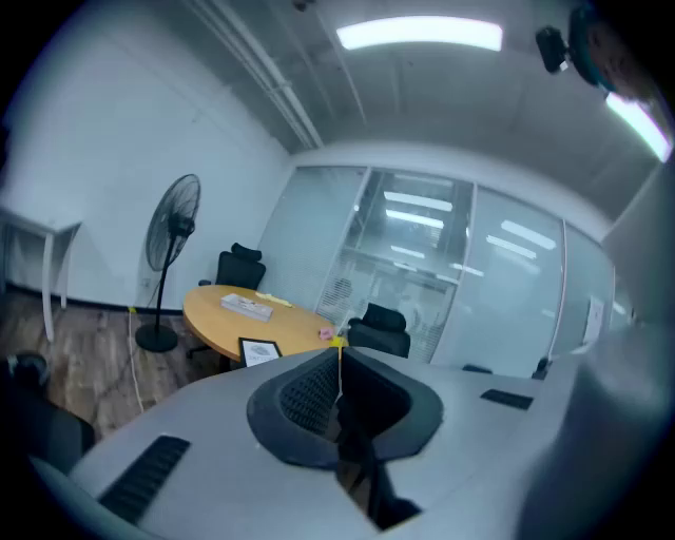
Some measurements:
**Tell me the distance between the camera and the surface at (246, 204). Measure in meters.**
1.78 metres.

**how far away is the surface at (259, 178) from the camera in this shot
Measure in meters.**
1.84 metres.

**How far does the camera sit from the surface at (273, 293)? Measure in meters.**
1.69 metres.

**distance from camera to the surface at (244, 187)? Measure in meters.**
1.70 metres.

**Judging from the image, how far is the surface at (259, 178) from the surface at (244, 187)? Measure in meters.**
0.27 metres.

